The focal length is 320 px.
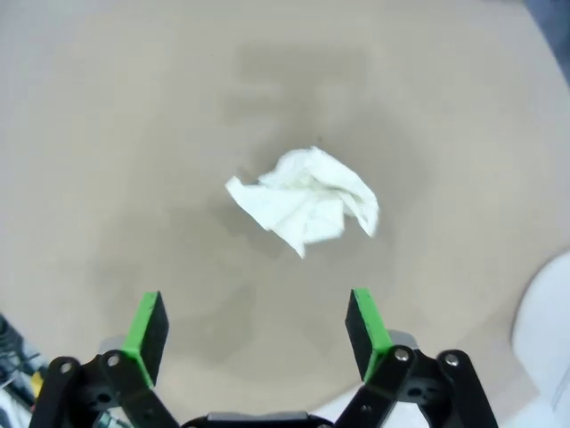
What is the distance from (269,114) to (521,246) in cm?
23.3

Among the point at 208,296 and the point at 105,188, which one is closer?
the point at 105,188

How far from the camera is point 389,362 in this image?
91 mm

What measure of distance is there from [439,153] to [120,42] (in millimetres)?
234

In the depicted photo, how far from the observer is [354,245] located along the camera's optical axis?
0.750 ft

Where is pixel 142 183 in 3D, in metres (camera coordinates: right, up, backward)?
(-0.101, 0.027, -0.215)

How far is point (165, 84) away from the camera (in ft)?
0.626

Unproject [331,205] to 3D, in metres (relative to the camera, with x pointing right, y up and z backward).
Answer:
(0.028, 0.010, -0.192)

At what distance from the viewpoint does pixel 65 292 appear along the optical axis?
0.829 ft

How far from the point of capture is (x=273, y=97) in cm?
19.4

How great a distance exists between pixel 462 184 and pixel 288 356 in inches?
7.83

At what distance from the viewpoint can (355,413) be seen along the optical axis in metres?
0.074

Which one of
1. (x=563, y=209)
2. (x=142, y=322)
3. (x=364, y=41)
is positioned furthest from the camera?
(x=563, y=209)

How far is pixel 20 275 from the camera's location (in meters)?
0.249

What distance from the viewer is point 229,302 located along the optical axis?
0.247 metres

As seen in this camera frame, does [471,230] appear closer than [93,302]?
Yes

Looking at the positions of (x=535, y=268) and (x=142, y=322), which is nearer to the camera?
(x=142, y=322)

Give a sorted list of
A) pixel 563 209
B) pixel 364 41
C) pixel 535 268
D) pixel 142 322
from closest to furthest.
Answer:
pixel 142 322 < pixel 364 41 < pixel 563 209 < pixel 535 268

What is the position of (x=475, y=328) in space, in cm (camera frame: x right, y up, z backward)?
(17.7, -10.0, -25.6)

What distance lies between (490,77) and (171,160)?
0.233 meters

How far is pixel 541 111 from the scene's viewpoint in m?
0.188

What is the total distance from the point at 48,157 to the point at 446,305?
351 mm

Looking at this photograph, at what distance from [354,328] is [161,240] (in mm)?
162
